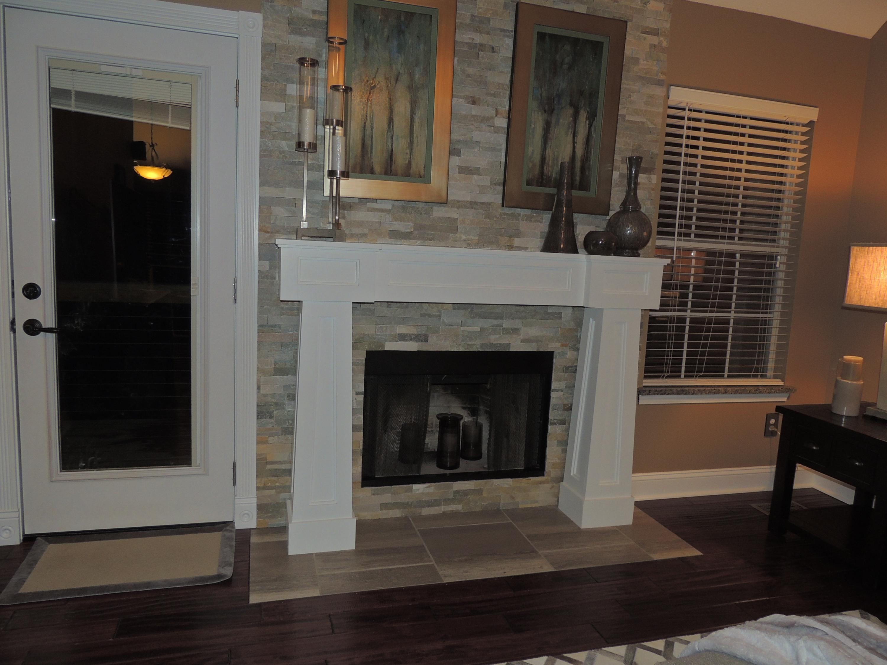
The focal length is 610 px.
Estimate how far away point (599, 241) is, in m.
2.66
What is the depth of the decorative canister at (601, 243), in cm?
271.8
